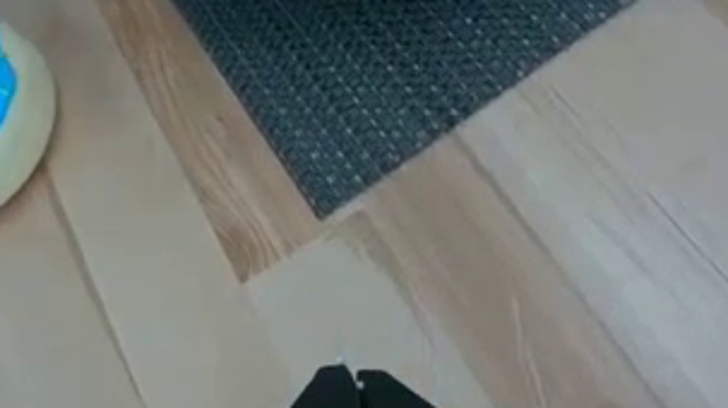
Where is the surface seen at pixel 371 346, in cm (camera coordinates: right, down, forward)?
(0.1, 4.0, 21.7)

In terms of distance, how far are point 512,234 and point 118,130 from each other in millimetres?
141

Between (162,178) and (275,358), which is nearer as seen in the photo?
(275,358)

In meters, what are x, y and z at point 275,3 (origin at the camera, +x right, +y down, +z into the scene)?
(-0.032, -0.069, 0.277)

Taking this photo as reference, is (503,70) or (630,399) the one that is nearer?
(630,399)

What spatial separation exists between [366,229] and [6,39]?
14.7 cm

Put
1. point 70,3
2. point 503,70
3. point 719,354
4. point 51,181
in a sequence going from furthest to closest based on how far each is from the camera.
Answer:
point 70,3 → point 51,181 → point 503,70 → point 719,354

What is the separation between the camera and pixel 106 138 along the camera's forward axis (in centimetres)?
27.2

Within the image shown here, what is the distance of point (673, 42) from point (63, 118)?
203mm

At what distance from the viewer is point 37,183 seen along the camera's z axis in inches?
10.70

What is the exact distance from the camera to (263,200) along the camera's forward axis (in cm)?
24.5

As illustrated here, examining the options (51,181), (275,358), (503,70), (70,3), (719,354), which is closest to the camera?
(719,354)

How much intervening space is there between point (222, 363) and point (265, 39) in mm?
113

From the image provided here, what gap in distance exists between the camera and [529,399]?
0.202 meters

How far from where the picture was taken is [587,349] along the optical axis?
8.03 inches

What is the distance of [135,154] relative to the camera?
0.266 metres

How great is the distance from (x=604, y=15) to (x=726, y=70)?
37mm

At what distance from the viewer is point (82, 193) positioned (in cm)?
26.5

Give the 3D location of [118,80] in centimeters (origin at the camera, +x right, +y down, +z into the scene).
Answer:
(-9.0, -4.5, 28.2)

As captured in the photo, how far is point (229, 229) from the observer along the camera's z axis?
0.800 ft

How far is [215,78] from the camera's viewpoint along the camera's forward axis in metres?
0.270

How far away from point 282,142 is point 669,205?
0.374 feet

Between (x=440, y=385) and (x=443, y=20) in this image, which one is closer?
(x=440, y=385)
